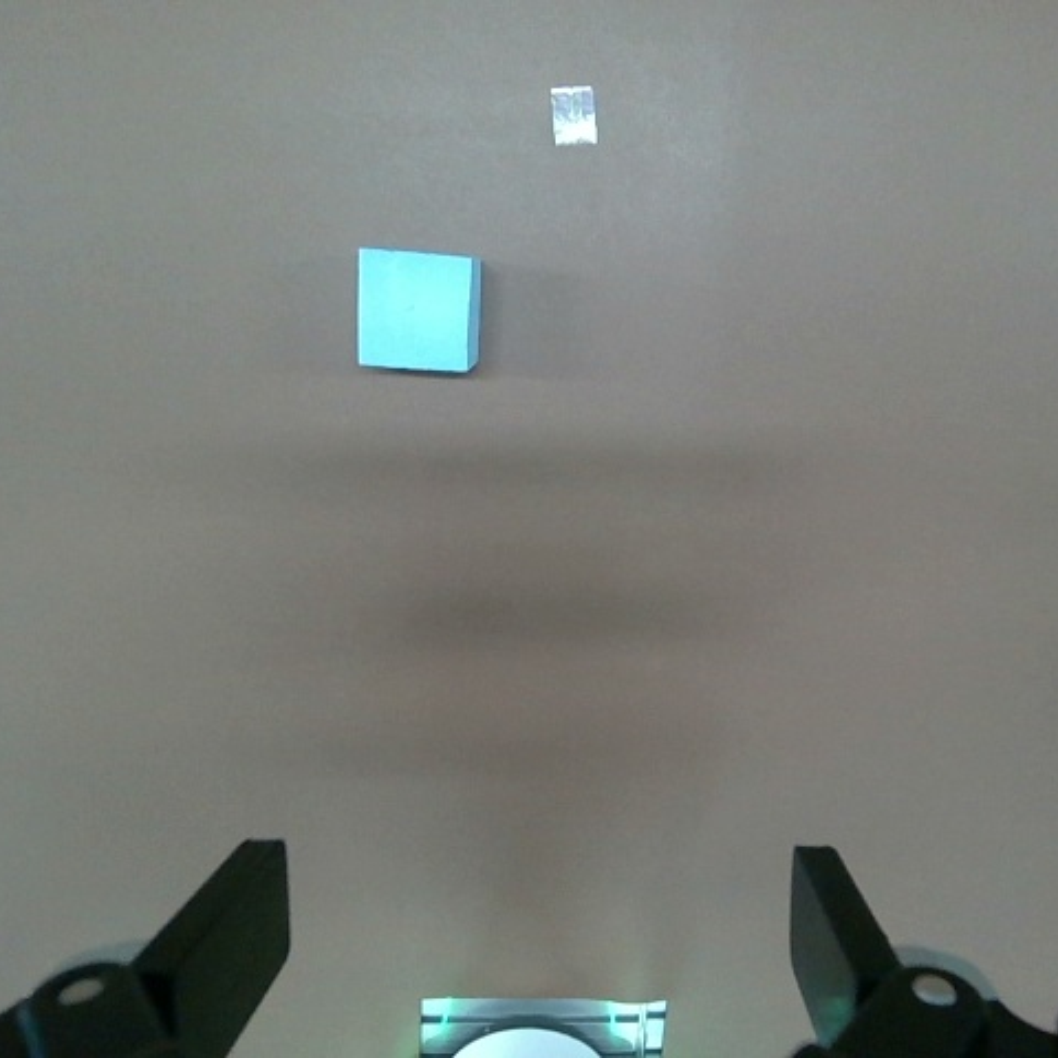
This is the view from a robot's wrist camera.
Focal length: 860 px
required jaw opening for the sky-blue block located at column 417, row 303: 6.5cm
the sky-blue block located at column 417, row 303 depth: 46.0cm
